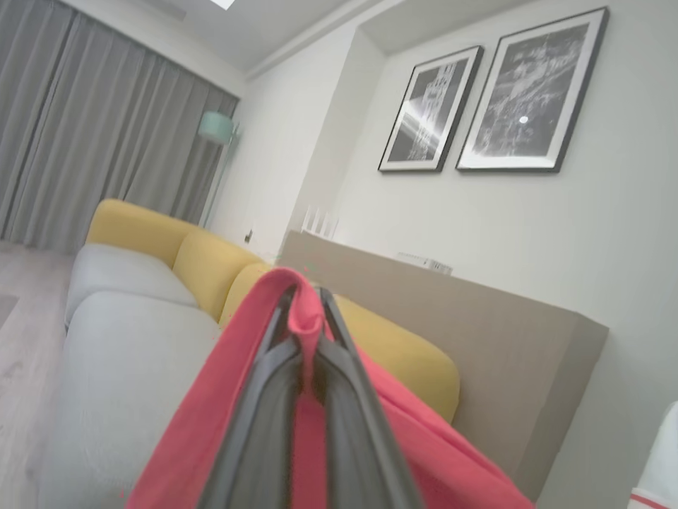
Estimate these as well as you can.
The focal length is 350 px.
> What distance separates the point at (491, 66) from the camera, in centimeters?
163.2 cm
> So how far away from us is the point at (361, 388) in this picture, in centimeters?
6.9 cm
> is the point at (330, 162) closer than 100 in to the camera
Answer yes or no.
yes
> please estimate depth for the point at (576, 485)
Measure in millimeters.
919 mm
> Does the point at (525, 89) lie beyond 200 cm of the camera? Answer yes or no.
no
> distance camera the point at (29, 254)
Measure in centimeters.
253.2 cm
